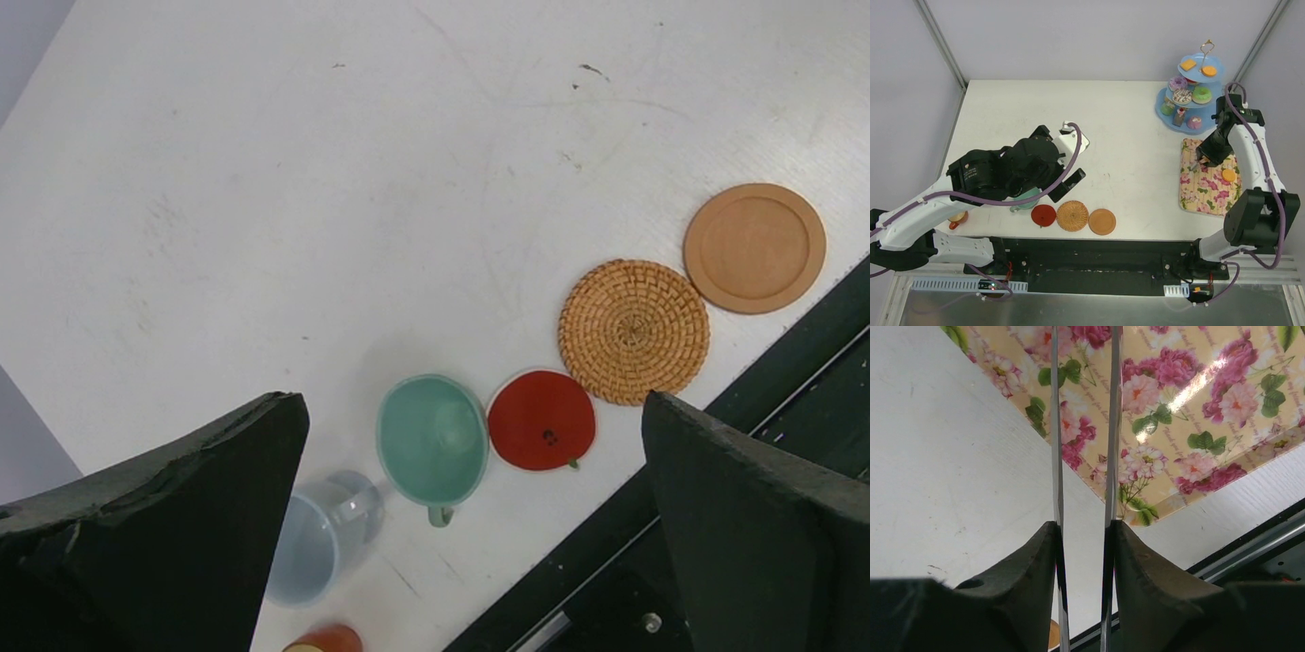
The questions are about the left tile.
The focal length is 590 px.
### The mint green cup located at 432,437, relative to the gripper: left side or right side?
From what I can see, left.

### How far in the gripper's pointing direction does the mint green cup located at 432,437 lie beyond the fingertips in millimetres?
Close to 157 millimeters.

